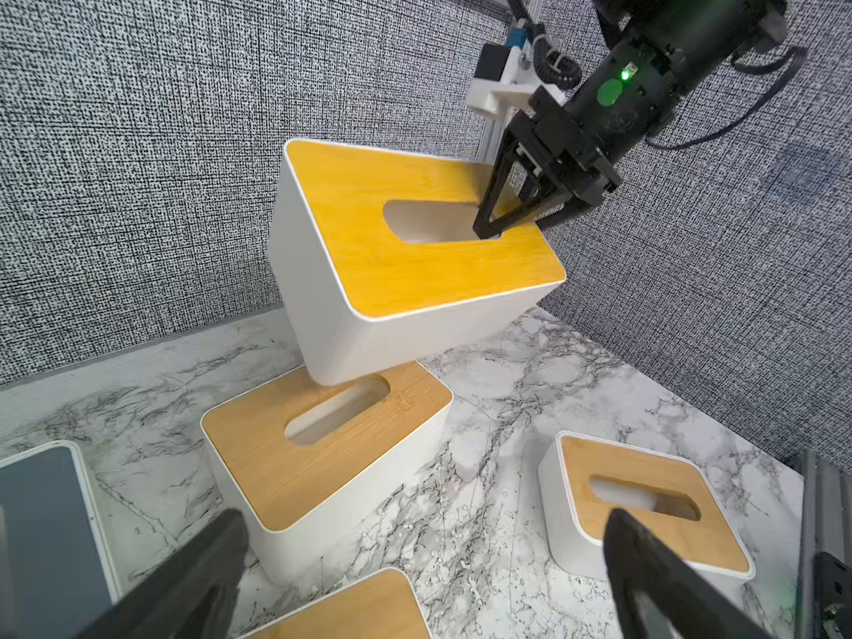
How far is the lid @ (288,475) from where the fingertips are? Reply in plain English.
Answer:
Looks like 21.6 centimetres.
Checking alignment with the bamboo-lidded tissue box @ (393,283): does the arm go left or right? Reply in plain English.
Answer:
For the bamboo-lidded tissue box @ (393,283), it's left.
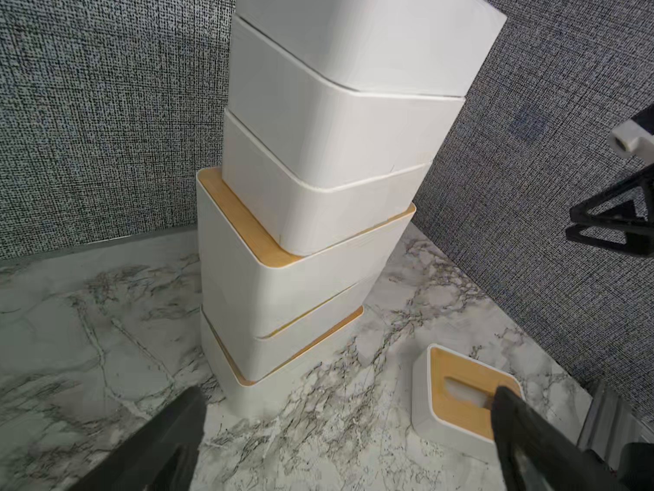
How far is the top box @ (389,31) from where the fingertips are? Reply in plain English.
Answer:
Looks like 16.5 centimetres.
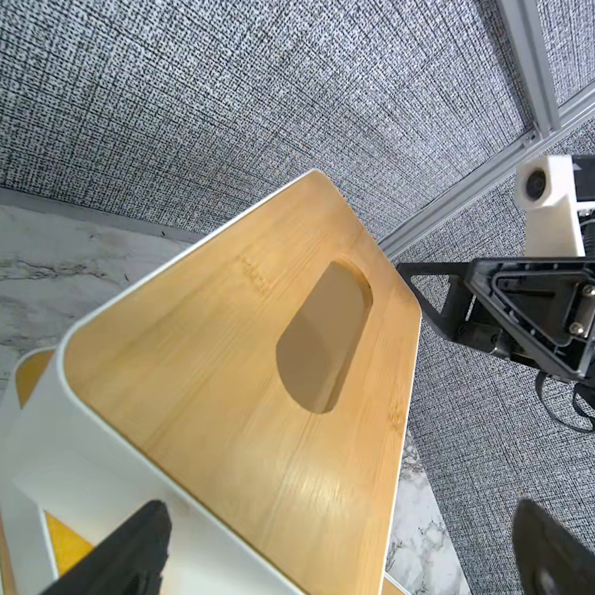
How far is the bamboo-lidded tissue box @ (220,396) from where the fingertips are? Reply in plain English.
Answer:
Looks like 4.5 centimetres.
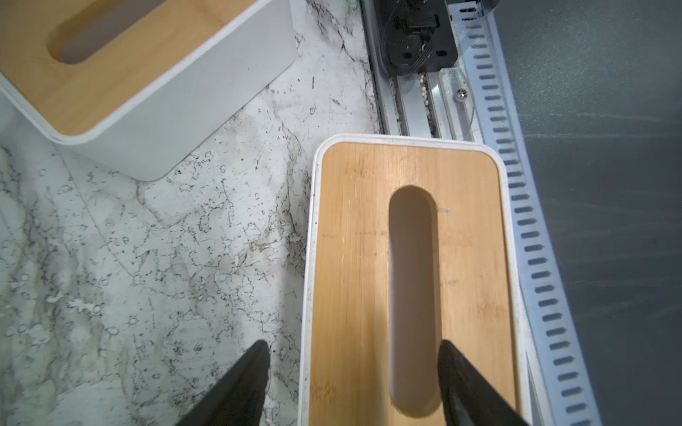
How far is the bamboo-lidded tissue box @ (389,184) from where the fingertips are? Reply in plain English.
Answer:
Looks like 8.9 centimetres.
